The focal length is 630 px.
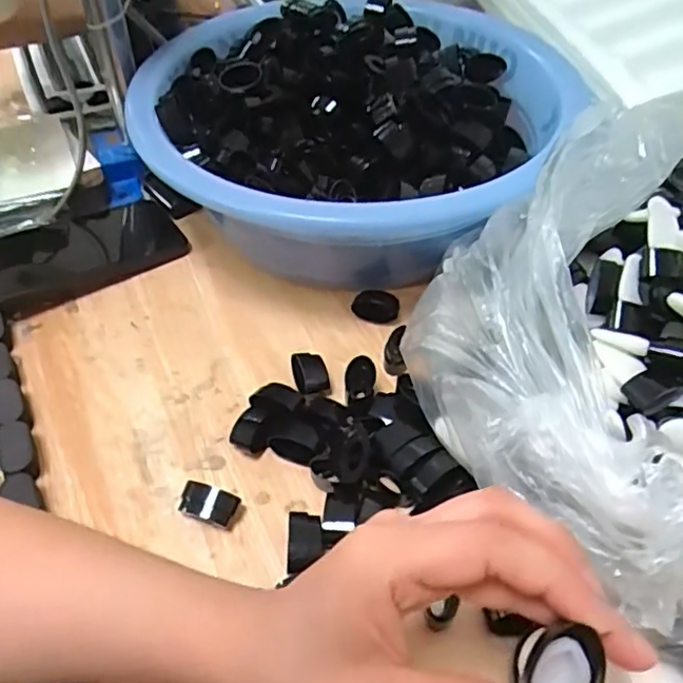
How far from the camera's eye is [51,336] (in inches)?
17.99

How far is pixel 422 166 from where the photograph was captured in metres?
0.503

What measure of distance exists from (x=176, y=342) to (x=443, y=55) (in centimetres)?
39.0

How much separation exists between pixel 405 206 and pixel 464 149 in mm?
151

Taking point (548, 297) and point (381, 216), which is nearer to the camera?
point (548, 297)

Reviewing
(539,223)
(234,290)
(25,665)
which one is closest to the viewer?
(25,665)

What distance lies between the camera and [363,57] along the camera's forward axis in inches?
22.23

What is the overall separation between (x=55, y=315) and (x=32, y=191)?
4.55 inches

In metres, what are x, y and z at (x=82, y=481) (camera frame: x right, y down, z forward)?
(-0.156, 0.084, 0.376)

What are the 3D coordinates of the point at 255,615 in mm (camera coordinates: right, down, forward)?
(-32, 101, 233)

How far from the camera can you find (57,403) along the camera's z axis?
420 millimetres

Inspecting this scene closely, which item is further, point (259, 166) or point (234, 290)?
point (234, 290)

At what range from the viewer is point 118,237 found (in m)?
0.563

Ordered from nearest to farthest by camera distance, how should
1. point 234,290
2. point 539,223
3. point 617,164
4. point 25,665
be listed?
point 25,665
point 539,223
point 617,164
point 234,290

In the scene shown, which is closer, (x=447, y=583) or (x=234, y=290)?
(x=447, y=583)

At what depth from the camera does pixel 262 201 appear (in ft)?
1.266

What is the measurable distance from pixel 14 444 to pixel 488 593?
299mm

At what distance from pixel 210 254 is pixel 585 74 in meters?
0.319

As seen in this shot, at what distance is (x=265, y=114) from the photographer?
0.536 meters

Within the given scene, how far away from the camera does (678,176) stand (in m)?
0.461

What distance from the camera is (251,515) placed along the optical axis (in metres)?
0.364

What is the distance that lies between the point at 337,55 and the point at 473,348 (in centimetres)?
38.0

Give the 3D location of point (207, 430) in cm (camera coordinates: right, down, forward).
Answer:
(-8.7, 5.7, 40.4)
